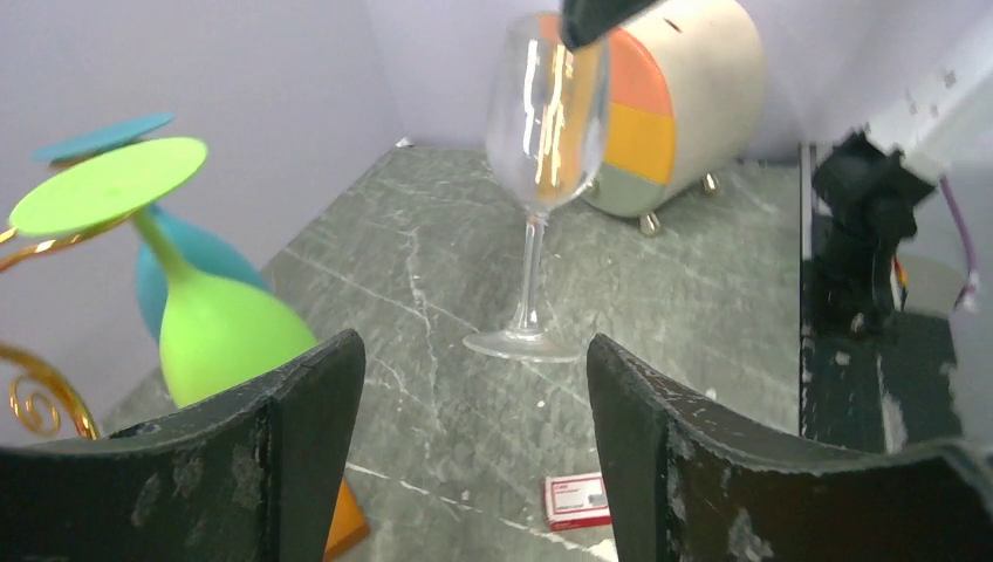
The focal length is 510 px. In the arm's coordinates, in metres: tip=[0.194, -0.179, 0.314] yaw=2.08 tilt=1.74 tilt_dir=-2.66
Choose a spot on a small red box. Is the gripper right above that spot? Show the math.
Small red box: pixel (574, 494)
Where the gripper would land: below the image
Error right in the image ≈ 0.015 m
Error up in the image ≈ 0.095 m
Image right, in the arm's axes = (cos(yaw), sin(yaw)) = (cos(2.08), sin(2.08)) = (-0.487, 0.873)
Image up, in the arm's axes = (-sin(yaw), cos(yaw)) = (-0.873, -0.487)
Move = error right * image right + error up * image up = 0.015 * (-0.487, 0.873) + 0.095 * (-0.873, -0.487) = (-0.090, -0.033) m
Goal = tip + move = (0.194, -0.179) + (-0.090, -0.033) = (0.104, -0.212) m
Distance to move = sqrt((-0.090)^2 + (-0.033)^2) = 0.096 m
Lined up (within 0.02 m)? 0.096 >= 0.02, so no
